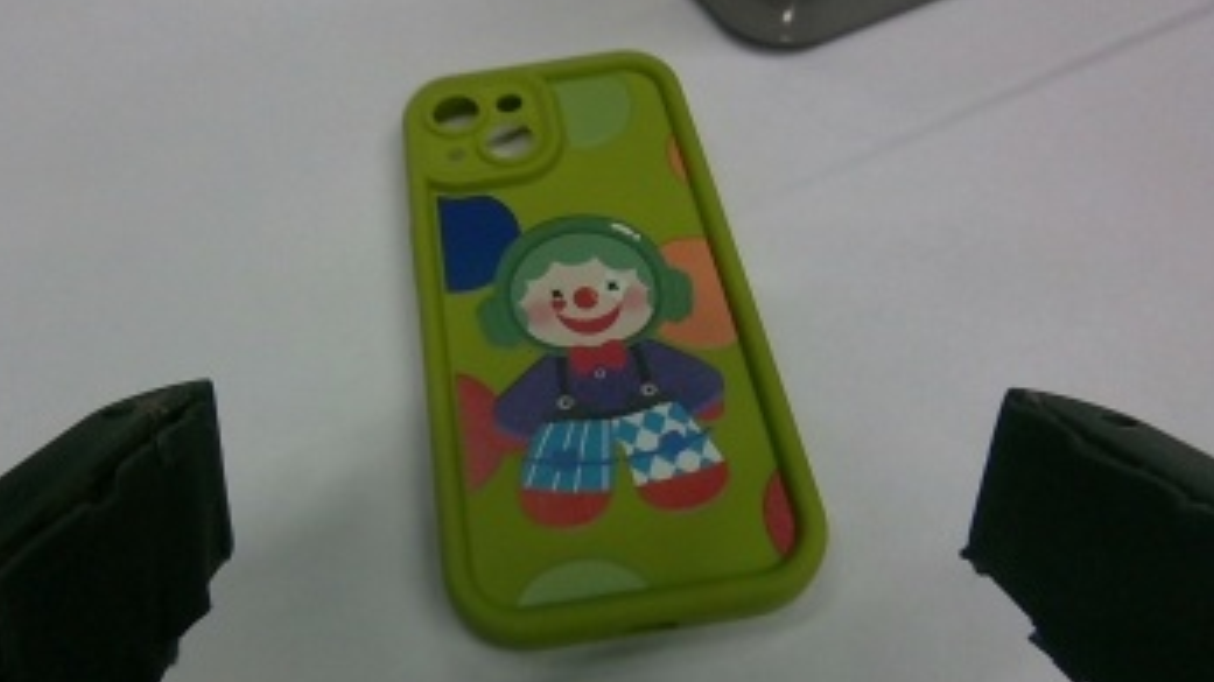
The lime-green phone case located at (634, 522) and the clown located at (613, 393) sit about 29 mm from each other.
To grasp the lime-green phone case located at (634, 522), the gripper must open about 73 mm.
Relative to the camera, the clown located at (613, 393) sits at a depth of 164 mm.
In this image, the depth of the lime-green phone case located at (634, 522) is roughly 151 mm.
